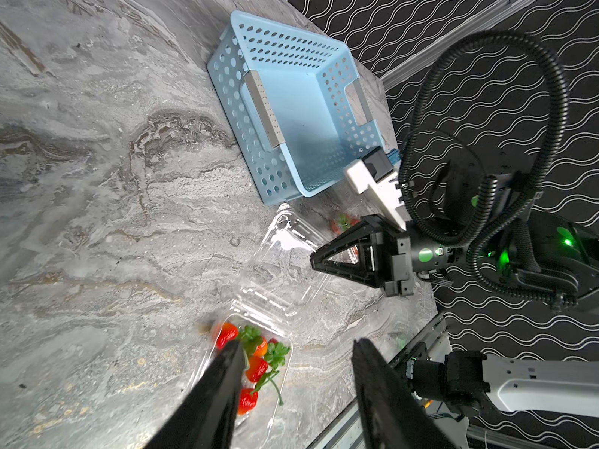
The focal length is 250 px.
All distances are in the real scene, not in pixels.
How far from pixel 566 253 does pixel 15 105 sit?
0.501 meters

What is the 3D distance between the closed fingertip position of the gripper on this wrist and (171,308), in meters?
0.195

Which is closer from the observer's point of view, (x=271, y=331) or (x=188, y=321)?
(x=188, y=321)

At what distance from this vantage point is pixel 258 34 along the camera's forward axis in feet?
1.035

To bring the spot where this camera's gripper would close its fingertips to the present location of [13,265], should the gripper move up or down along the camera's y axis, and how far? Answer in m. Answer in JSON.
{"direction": "up", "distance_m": 0.019}

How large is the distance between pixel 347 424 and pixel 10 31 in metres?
0.554

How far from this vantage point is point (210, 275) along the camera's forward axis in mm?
278

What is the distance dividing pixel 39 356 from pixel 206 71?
0.317 metres

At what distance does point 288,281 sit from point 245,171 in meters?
0.155

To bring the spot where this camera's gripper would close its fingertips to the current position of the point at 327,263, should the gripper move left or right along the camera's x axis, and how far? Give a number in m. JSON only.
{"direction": "right", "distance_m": 0.032}

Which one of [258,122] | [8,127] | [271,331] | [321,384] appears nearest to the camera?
[8,127]

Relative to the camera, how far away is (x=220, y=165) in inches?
12.34

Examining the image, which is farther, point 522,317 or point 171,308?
point 522,317

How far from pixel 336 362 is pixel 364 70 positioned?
0.744 meters

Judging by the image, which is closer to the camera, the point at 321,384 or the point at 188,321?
the point at 188,321

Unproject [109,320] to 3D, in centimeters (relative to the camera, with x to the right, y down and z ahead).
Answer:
(-15.7, 7.4, 21.1)

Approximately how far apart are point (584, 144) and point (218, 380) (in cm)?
84.9

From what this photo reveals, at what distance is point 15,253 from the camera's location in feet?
0.593

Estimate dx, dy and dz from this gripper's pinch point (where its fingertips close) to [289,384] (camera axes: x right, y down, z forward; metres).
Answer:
(-0.014, 0.143, 0.229)

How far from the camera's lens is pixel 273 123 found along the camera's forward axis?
0.895 feet

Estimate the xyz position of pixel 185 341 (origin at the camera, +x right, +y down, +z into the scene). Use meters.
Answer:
(-0.111, 0.106, 0.249)

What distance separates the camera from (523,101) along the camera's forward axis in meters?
0.633

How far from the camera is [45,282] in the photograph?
0.189 meters

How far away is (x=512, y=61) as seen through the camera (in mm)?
648

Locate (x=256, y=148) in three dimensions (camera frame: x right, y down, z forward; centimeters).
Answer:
(-5.5, -9.1, 31.4)

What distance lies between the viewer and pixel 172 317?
9.64 inches

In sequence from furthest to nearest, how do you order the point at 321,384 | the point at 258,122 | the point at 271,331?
the point at 321,384 → the point at 271,331 → the point at 258,122
